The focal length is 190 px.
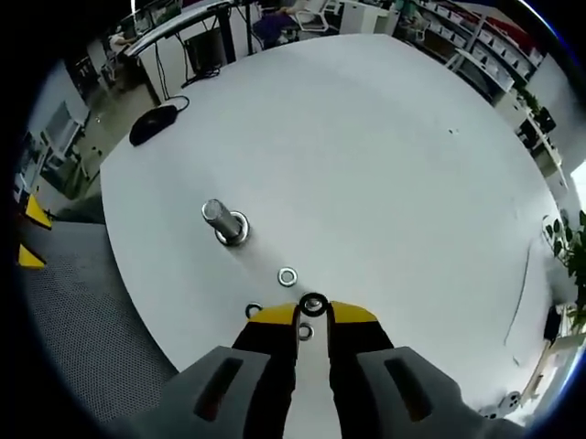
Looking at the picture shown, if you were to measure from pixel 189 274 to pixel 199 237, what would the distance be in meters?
0.044

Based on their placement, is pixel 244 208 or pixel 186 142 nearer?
pixel 244 208

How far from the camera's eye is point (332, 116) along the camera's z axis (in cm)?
26.6

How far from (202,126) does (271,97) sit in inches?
4.92

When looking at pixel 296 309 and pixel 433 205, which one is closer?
pixel 296 309

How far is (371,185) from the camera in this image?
22.6 cm

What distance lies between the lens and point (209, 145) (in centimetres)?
23.8

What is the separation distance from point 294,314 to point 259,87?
0.364 metres

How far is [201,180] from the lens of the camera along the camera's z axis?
0.218m

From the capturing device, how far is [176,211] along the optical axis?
20.3 cm

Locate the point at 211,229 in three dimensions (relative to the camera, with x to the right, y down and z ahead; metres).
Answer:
(-0.106, 0.012, 0.198)

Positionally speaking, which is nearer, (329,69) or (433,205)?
(433,205)

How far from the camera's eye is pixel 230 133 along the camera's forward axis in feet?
0.810

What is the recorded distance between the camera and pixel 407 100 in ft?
1.011

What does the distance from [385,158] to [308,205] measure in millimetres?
130

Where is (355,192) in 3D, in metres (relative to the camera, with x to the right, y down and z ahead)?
(0.059, -0.031, 0.221)

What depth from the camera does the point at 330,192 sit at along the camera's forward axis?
219mm
